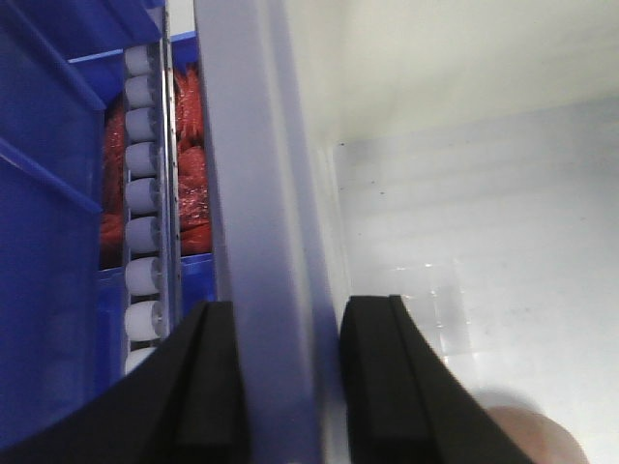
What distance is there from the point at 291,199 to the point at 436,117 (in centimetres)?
21.0

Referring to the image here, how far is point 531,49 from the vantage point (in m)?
0.235

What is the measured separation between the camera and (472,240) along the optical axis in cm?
29.9

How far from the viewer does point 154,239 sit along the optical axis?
38.7 cm

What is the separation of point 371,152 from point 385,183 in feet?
0.076

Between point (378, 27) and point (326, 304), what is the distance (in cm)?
15.1

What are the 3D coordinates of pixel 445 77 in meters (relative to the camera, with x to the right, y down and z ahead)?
(0.077, -0.070, 0.249)

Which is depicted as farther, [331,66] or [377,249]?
[377,249]

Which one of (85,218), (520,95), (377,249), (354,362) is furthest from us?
(85,218)

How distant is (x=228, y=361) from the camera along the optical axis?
9.2 centimetres

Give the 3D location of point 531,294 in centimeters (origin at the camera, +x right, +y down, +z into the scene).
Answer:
(14.2, 5.0, 29.1)

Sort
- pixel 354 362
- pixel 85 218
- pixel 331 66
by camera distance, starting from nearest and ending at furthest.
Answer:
1. pixel 354 362
2. pixel 331 66
3. pixel 85 218

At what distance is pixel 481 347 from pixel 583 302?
0.228 ft

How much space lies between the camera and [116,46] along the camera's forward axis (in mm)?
426

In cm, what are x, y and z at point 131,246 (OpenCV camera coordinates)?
(-13.5, 2.8, 38.7)

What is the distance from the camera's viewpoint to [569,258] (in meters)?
0.298

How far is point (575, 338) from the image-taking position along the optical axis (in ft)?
0.944

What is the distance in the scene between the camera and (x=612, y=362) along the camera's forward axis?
0.282 m

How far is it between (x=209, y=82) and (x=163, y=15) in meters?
0.378

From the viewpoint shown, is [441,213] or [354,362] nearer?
[354,362]

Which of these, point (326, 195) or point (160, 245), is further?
point (160, 245)

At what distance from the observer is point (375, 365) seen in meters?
0.086
